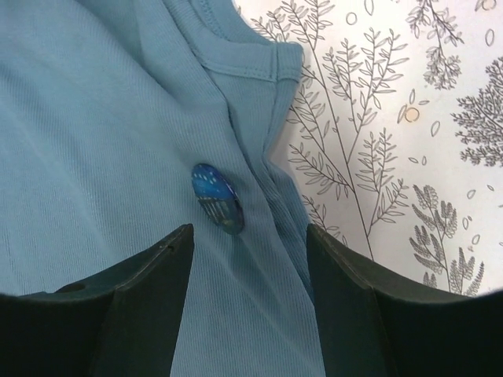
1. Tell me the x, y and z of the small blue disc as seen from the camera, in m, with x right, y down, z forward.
-0.019, 0.003, 0.168
